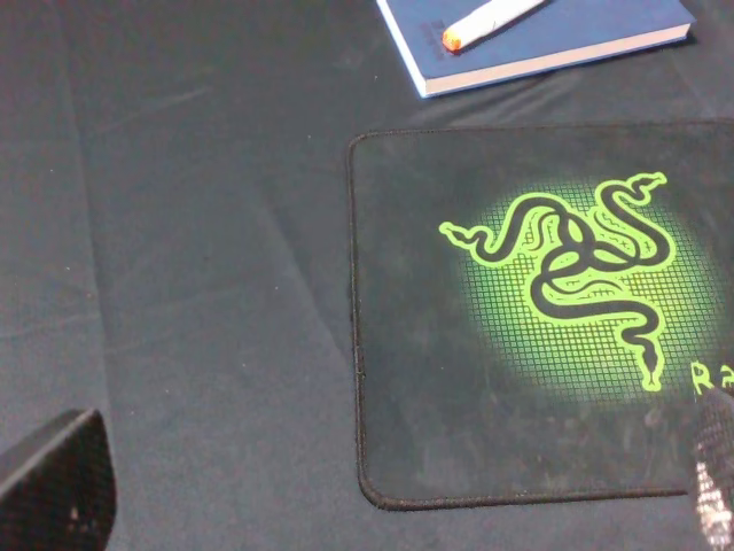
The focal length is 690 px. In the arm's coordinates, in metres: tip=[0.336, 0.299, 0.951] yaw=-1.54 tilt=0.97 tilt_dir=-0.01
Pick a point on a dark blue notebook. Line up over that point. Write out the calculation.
Dark blue notebook: at (567, 33)
Where the gripper would land: below the picture
Offset right in the picture: about 0.149 m
Offset up in the picture: about 0.371 m
Picture right, in the arm's axes = (cos(yaw), sin(yaw)) = (cos(-1.54), sin(-1.54)) = (0.031, -1.000)
Picture up, in the arm's axes = (-sin(yaw), cos(yaw)) = (1.000, 0.031)
Move = offset right * picture right + offset up * picture up = 0.149 * (0.031, -1.000) + 0.371 * (1.000, 0.031) = (0.376, -0.137) m
Goal = tip + move = (0.336, 0.299) + (0.376, -0.137) = (0.712, 0.162) m
Length of the move = sqrt(0.376^2 + (-0.137)^2) = 0.400 m
Already lined up (within 0.02 m)? 0.400 >= 0.02, so no
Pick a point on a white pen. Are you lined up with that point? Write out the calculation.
White pen: at (479, 25)
Where the gripper would land: below the picture
Offset right in the picture: about 0.085 m
Offset up in the picture: about 0.366 m
Picture right, in the arm's axes = (cos(yaw), sin(yaw)) = (cos(-1.54), sin(-1.54)) = (0.031, -1.000)
Picture up, in the arm's axes = (-sin(yaw), cos(yaw)) = (1.000, 0.031)
Move = offset right * picture right + offset up * picture up = 0.085 * (0.031, -1.000) + 0.366 * (1.000, 0.031) = (0.369, -0.074) m
Goal = tip + move = (0.336, 0.299) + (0.369, -0.074) = (0.705, 0.225) m
Length of the move = sqrt(0.369^2 + (-0.074)^2) = 0.376 m
Lined up (within 0.02 m)? 0.376 >= 0.02, so no
